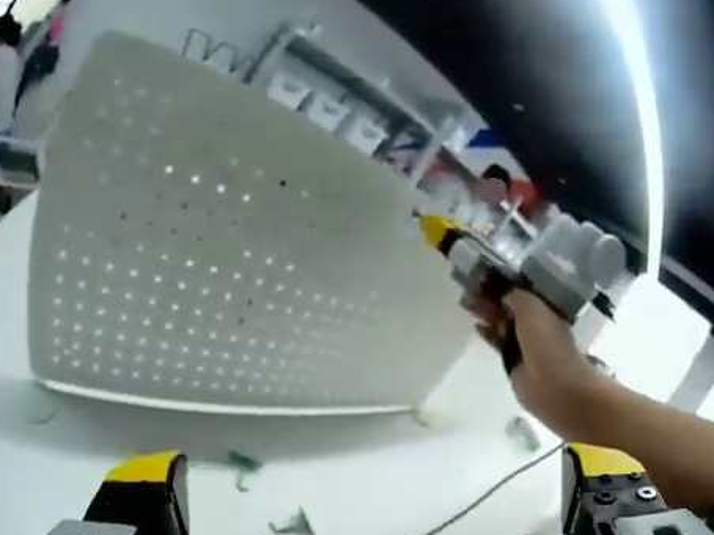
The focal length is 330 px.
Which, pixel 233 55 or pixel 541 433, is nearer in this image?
pixel 541 433

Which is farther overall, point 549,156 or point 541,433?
point 549,156

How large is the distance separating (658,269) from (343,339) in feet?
17.404

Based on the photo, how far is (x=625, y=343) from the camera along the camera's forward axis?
377.3 centimetres

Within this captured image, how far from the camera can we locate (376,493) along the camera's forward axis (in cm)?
39.9

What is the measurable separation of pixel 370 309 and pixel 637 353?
5.358 metres

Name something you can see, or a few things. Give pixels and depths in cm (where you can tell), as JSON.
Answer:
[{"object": "cable", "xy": [466, 512]}, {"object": "upright pegboard", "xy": [225, 260], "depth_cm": 31.0}]

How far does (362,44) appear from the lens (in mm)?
2506

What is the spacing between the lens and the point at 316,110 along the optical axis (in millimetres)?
2085

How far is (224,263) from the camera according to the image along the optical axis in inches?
12.25

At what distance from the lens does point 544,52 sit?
1.993 metres

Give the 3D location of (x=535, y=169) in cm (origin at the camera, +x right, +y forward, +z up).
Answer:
(231.8, 382.8, 134.4)

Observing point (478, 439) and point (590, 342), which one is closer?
point (478, 439)

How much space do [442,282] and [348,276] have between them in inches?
6.76

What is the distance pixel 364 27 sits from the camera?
2422mm

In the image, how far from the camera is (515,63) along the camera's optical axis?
2.324 metres

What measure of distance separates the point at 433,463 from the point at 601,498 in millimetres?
561

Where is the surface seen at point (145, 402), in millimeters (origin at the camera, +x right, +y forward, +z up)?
(-266, 330, -159)
